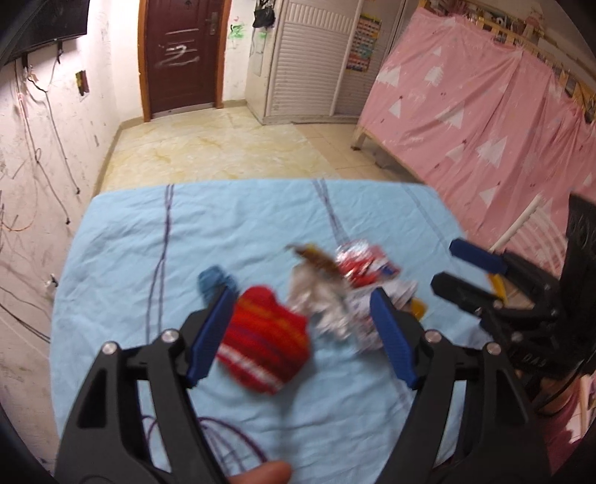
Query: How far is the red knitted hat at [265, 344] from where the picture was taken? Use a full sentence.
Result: The distance from the camera to the red knitted hat at [265, 344] is 5.8 inches.
